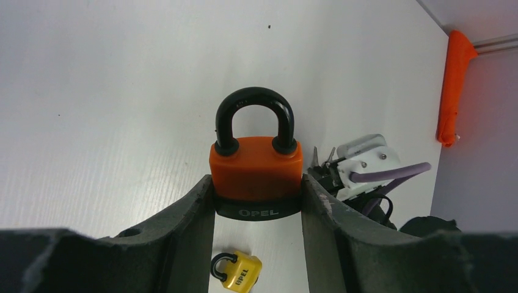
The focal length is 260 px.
> In a re-render with exponential distance fog, which would show weaker contrast, the black shackle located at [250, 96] or the yellow padlock located at [238, 277]?
The yellow padlock.
> Should the photographer's focus distance for the yellow padlock located at [238, 277] be set nearer or farther compared with that for the orange padlock located at [256, 162]?
Farther.
